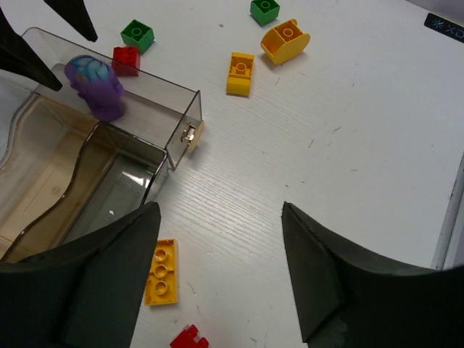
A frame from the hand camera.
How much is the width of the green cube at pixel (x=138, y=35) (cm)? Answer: Around 3.9 centimeters across.
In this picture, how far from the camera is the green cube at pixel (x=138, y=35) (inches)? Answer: It's roughly 15.4 inches from the lens.
